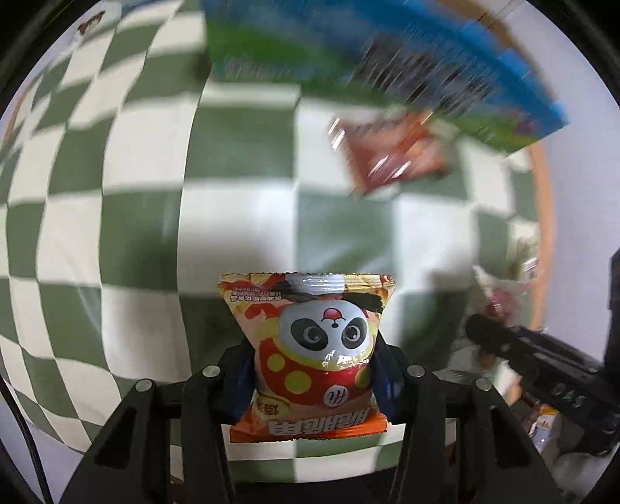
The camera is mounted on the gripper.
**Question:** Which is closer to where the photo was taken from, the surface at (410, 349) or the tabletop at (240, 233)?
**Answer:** The tabletop at (240, 233).

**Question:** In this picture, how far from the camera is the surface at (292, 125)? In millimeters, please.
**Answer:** Around 147 millimeters.

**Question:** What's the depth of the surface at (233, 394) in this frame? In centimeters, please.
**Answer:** Around 7.1 centimeters.

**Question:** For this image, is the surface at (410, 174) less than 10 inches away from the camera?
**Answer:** Yes.

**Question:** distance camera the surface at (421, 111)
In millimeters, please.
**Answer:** Around 161 millimeters.

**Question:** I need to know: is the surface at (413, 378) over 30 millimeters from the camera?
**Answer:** Yes.

